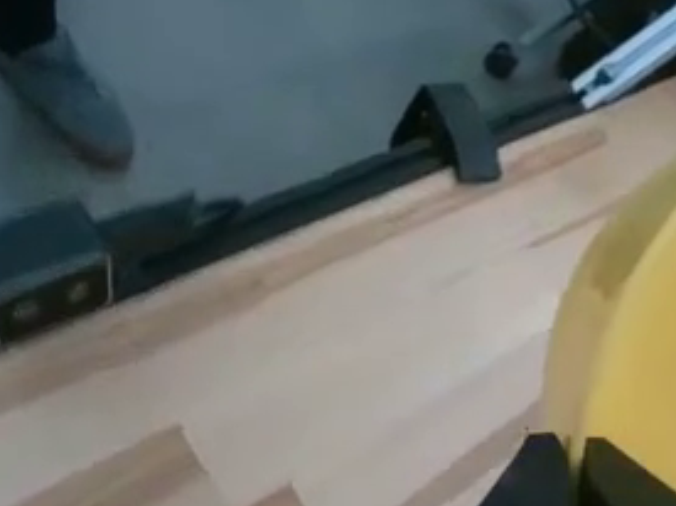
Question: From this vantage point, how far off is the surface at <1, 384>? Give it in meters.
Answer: Approximately 0.324 meters.

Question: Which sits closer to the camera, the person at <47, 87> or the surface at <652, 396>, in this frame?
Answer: The surface at <652, 396>.

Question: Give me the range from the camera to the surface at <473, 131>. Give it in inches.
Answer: Approximately 16.8 inches.

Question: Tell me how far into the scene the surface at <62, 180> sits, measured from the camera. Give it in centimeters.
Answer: Approximately 126.2 centimeters.

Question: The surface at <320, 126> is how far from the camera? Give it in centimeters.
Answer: Approximately 142.7 centimeters.

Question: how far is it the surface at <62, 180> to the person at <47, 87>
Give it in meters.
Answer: Approximately 0.135 meters.

